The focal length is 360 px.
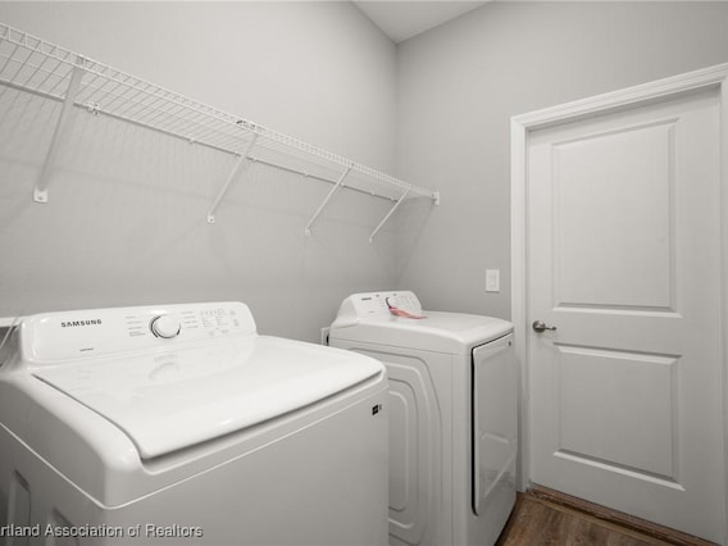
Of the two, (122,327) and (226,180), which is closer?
(122,327)

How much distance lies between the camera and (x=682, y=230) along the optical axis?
165 cm

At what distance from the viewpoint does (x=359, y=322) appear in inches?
65.8

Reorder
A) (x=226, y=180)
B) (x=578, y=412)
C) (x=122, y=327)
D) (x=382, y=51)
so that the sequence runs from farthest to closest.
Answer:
(x=382, y=51) > (x=578, y=412) > (x=226, y=180) > (x=122, y=327)

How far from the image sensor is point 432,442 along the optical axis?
142cm

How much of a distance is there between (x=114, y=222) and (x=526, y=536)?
7.15 feet

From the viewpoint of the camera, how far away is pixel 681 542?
5.23 ft

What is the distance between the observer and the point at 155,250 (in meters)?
1.35

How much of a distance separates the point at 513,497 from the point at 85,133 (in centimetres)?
237

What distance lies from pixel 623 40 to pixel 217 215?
212 centimetres

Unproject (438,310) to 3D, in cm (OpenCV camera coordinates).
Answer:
(49, 25, 235)

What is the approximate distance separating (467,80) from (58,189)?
7.06ft

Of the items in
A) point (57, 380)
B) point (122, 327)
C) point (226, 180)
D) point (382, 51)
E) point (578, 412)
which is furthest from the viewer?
point (382, 51)

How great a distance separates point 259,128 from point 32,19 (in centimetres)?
65

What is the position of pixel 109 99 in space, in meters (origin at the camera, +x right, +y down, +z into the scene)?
(-0.81, -0.56, 1.21)

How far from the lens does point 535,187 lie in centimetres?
205

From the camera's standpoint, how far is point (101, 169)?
48.0 inches

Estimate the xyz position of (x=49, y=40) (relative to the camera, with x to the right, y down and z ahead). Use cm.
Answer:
(-92, -68, 111)

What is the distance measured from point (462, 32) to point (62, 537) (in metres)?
2.79

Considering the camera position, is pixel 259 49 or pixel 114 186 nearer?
pixel 114 186

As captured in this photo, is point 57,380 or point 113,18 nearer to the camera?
point 57,380

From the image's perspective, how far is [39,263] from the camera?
3.60 feet

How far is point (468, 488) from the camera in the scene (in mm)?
1367
